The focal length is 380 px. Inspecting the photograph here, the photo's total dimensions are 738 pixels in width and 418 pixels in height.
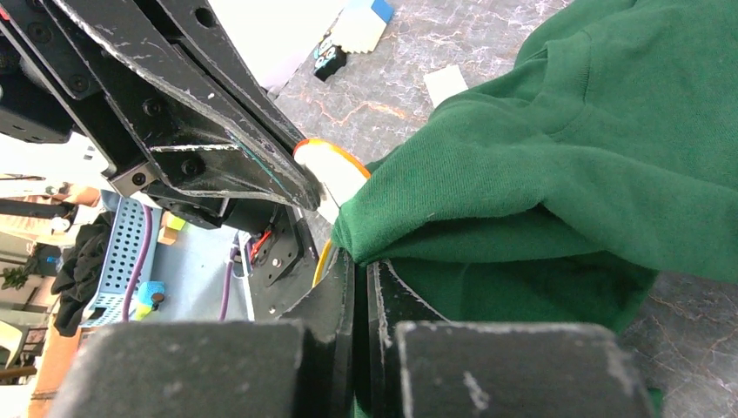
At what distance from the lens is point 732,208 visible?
157 mm

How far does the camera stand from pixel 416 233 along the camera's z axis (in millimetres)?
121

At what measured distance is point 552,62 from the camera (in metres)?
0.229

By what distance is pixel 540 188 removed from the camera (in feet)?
0.421

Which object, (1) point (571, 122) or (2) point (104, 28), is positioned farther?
(1) point (571, 122)

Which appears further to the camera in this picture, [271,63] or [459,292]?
[271,63]

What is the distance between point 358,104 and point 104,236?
61.7cm

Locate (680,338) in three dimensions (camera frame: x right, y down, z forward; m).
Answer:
(0.155, 0.064, 0.185)

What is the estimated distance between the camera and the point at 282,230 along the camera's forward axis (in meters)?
0.459

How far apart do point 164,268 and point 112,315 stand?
11.4cm

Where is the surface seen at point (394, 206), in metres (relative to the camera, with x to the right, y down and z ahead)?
(0.008, -0.001, 0.113)

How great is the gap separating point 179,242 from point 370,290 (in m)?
0.712

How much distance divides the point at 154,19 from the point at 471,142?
124 millimetres

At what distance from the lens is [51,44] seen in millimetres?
130

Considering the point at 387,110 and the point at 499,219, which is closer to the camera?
the point at 499,219

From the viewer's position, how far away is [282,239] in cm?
45.3

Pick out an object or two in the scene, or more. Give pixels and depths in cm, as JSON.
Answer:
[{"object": "brooch", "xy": [335, 174], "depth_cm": 12.2}, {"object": "green garment", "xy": [566, 157], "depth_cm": 15.6}]

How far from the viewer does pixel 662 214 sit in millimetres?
157
